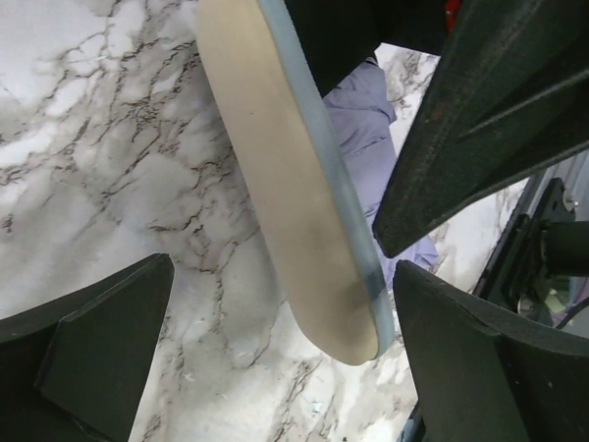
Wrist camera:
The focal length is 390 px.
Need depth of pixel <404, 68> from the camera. 12.8 in
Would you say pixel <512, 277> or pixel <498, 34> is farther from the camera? pixel <512, 277>
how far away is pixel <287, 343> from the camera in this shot 9.5 in
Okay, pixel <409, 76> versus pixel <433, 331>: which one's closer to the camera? pixel <433, 331>
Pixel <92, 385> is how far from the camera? 3.6 in
